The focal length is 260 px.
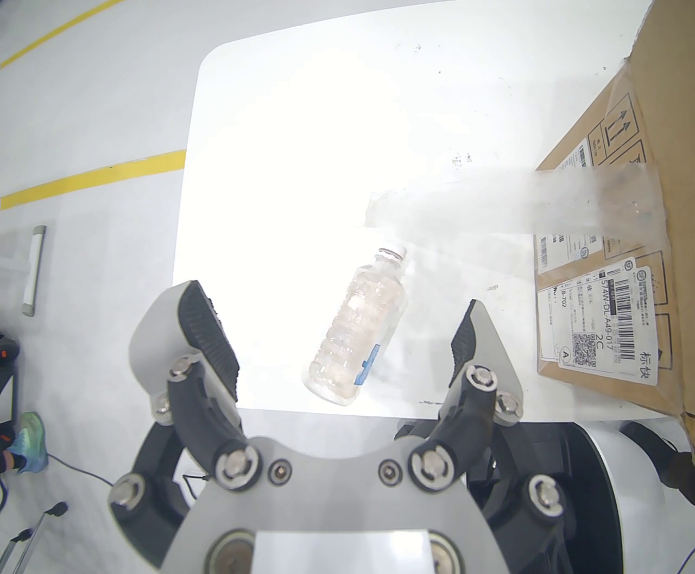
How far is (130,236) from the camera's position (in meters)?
1.14

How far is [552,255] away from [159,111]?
5.546 ft

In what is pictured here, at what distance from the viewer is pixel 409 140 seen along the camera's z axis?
34.2 centimetres

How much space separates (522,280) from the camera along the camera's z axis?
0.961 feet

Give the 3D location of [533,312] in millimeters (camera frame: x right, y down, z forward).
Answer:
(222, 27, 286)

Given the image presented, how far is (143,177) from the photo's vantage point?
46.36 inches

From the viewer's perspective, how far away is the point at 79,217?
1.22 metres

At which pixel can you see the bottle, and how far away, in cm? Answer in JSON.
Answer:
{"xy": [355, 331], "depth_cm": 26.2}

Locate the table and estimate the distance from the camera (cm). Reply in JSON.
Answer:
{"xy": [305, 109], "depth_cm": 37.8}

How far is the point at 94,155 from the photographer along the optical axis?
1.26 meters

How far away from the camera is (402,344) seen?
310mm

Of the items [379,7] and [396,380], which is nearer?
[396,380]

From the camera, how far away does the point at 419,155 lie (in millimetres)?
336

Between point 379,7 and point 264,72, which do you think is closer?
point 264,72

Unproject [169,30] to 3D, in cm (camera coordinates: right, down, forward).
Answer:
(-93.7, -143.9, 130.7)

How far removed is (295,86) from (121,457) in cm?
143.8

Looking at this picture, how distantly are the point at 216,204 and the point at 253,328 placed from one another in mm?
194

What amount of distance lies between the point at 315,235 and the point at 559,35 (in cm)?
45.0

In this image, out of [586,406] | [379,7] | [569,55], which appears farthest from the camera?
[379,7]
